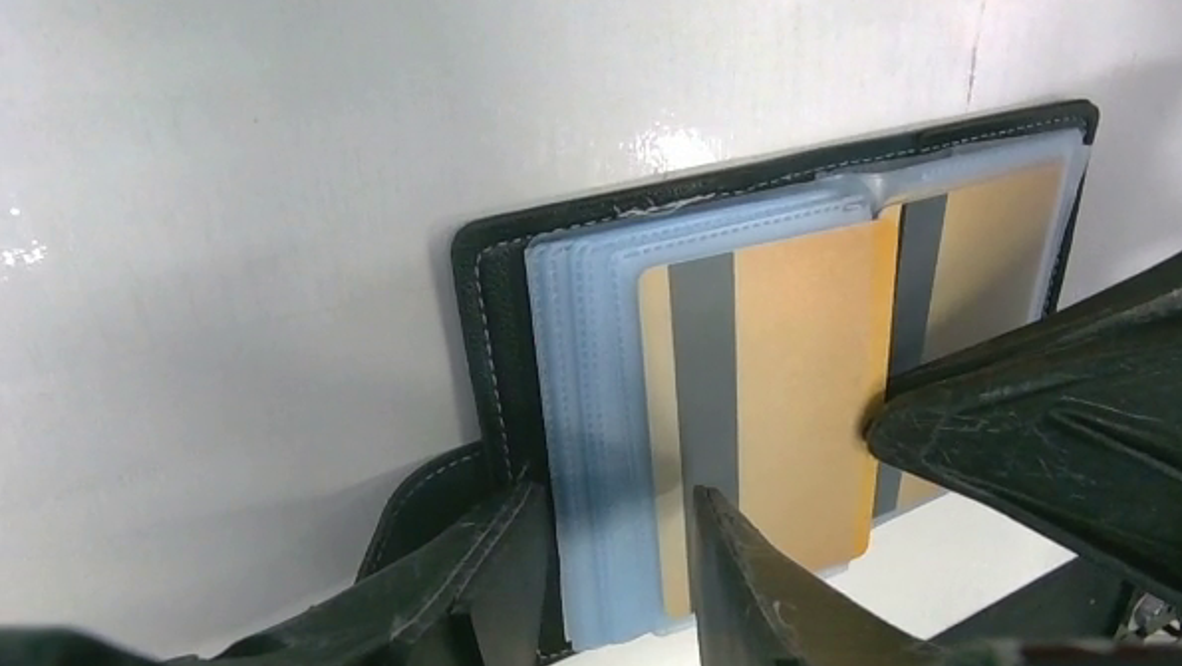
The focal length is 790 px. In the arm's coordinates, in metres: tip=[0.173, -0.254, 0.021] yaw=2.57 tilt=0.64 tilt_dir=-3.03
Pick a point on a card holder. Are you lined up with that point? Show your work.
Card holder: pixel (489, 251)
Going straight down, the gripper lands at: (590, 475)
Error right in the picture ≈ -0.015 m
Error up in the picture ≈ 0.046 m
Picture right, in the arm's axes = (cos(yaw), sin(yaw)) = (cos(2.57), sin(2.57)) = (-0.841, 0.541)
Picture up, in the arm's axes = (-sin(yaw), cos(yaw)) = (-0.541, -0.841)
Move = error right · picture right + error up · picture up = -0.015 · (-0.841, 0.541) + 0.046 · (-0.541, -0.841) = (-0.012, -0.047) m
New position = tip + move = (0.173, -0.254) + (-0.012, -0.047) = (0.161, -0.301) m
Distance to move = √((-0.012)² + (-0.047)²) = 0.049 m
Lined up (within 0.02 m)? 0.049 ≥ 0.02, so no
